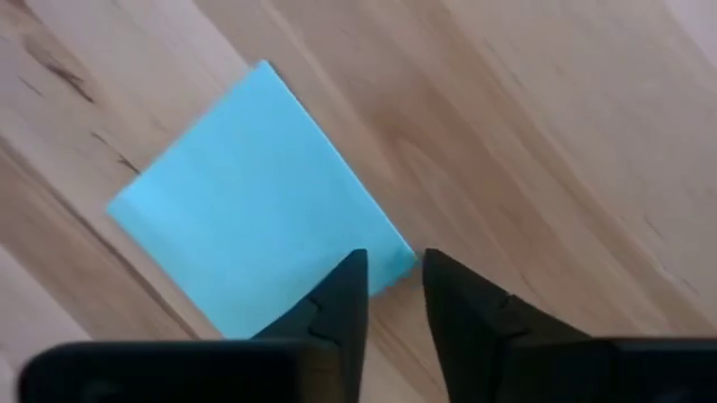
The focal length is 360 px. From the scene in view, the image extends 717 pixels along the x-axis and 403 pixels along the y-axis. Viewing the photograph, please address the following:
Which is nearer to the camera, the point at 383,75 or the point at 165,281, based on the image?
the point at 383,75

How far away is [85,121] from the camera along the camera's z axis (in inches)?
4.87

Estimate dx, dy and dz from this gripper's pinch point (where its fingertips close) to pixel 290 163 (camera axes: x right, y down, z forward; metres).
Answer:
(-0.033, -0.030, 0.002)

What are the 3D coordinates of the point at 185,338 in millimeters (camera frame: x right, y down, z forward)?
(-69, 52, 138)

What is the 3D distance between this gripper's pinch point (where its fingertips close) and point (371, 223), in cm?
1.5

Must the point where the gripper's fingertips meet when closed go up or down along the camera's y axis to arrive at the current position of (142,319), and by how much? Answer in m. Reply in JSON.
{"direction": "down", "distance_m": 0.027}

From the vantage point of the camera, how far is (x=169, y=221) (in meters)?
0.126

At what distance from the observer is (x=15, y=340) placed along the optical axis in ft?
0.521

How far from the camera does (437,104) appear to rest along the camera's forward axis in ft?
0.324

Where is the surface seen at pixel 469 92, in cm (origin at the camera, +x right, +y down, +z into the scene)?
(2.8, -2.9, 9.6)

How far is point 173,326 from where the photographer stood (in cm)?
13.8

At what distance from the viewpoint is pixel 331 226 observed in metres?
0.114

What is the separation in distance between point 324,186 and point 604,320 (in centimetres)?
9.1

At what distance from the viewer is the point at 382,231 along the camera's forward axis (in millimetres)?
111

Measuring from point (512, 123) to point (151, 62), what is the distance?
11.0 centimetres

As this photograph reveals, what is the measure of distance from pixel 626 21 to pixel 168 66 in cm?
12.7

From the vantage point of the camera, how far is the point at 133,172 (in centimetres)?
12.4

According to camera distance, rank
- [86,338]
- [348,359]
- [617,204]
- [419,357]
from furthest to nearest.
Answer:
[86,338], [419,357], [617,204], [348,359]

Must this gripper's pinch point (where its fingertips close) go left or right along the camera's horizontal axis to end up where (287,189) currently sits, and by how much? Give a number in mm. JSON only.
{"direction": "left", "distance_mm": 35}

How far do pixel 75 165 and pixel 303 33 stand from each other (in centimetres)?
9.7

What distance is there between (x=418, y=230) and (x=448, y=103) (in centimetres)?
3.7

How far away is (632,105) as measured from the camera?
3.52 inches

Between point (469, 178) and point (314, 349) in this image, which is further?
point (469, 178)

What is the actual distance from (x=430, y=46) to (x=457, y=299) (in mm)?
65

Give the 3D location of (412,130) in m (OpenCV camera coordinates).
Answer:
(0.013, -0.020, 0.102)

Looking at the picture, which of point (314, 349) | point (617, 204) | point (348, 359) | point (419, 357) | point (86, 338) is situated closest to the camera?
point (314, 349)

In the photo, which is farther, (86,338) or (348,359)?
(86,338)
